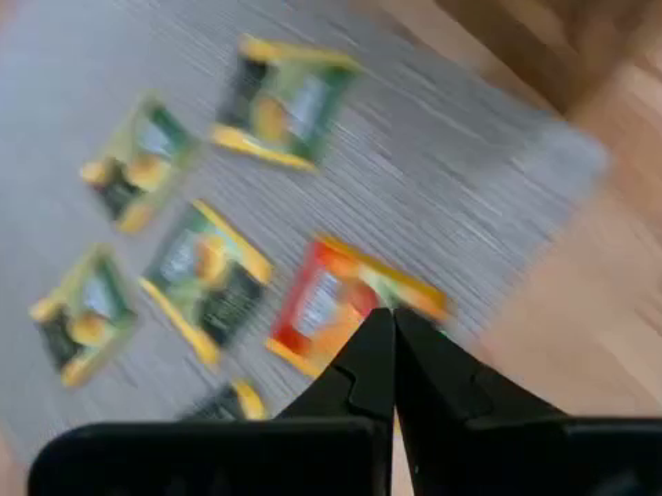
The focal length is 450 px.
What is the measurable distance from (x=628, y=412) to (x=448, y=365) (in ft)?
0.41

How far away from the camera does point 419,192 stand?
0.20 meters

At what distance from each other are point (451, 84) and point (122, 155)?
0.735 ft

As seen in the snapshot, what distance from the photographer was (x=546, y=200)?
0.18m

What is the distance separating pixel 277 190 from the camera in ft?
0.79

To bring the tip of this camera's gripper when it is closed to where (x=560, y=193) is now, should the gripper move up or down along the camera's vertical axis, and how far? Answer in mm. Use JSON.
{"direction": "up", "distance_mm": 41}

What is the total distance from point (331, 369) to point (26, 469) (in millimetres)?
329

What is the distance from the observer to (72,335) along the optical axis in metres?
0.30

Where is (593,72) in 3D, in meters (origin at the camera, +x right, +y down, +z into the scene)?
(0.107, -0.072, 0.175)

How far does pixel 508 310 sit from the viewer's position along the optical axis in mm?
176

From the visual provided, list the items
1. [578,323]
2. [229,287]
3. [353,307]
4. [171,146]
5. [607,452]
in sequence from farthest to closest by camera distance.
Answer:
1. [171,146]
2. [229,287]
3. [353,307]
4. [578,323]
5. [607,452]

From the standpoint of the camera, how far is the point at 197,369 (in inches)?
9.67

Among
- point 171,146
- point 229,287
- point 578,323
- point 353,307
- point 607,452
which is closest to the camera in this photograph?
point 607,452

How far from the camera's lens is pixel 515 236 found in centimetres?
18.0

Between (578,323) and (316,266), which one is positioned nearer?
(578,323)

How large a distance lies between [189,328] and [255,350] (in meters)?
0.05

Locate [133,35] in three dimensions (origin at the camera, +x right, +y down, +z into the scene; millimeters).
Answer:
(-142, -153, 326)

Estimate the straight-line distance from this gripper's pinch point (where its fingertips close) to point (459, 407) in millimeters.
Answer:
49

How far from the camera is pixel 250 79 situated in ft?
0.87

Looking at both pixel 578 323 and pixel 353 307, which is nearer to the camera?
pixel 578 323

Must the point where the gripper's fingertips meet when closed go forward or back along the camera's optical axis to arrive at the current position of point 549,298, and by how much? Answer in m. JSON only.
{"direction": "forward", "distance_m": 0.062}

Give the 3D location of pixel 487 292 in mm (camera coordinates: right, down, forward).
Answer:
(65, 19, 181)

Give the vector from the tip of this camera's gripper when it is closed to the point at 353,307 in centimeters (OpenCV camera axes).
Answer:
(-0.5, 0.9, 9.9)

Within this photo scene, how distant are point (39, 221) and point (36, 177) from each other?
3.8 centimetres

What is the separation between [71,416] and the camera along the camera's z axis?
288mm

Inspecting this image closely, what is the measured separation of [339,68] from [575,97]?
0.383 ft

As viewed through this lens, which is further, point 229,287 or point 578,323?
point 229,287
